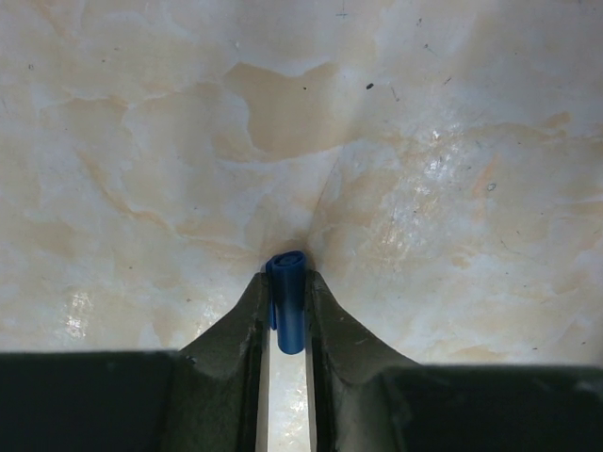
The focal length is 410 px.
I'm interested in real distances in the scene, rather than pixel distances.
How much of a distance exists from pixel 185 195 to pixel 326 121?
0.174 feet

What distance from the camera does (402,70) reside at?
117 mm

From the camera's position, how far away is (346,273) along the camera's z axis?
0.15 metres

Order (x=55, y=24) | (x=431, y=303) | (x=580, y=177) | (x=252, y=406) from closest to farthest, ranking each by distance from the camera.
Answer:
(x=252, y=406)
(x=55, y=24)
(x=580, y=177)
(x=431, y=303)

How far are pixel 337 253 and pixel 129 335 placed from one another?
95mm

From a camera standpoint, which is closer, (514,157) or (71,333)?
(514,157)

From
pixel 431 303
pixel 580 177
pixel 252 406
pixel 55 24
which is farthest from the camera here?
pixel 431 303

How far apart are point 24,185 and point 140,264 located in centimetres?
4.7

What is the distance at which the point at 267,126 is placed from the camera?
0.12 m

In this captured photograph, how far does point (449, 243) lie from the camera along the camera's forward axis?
0.14m

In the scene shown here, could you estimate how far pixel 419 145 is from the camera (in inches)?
5.01

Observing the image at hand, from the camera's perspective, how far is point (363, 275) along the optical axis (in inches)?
5.94

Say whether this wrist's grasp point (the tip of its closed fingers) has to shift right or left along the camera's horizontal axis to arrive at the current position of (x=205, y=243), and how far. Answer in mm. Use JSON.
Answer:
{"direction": "left", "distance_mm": 30}

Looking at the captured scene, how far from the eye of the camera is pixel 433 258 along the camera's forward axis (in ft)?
0.48

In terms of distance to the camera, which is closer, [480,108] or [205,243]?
[480,108]

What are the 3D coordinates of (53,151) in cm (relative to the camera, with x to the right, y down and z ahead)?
(-8.1, -2.5, 12.9)

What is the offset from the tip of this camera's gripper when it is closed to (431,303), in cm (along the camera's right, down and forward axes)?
(5.5, 1.0, 0.8)

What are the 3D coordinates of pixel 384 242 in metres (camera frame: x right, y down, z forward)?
(0.029, 0.006, 0.144)

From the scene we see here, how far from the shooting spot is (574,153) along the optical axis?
0.420 feet

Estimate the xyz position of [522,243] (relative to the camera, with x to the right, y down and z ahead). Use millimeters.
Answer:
(77, 6, 143)

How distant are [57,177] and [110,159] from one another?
21 millimetres

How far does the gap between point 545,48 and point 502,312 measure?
0.309 ft

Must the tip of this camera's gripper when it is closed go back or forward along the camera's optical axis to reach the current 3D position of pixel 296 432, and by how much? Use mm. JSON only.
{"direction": "forward", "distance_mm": 46}

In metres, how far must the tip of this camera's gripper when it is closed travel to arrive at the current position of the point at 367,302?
0.03

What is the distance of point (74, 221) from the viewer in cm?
14.2

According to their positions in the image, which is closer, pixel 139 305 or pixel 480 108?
pixel 480 108

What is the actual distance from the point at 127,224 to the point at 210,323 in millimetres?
52
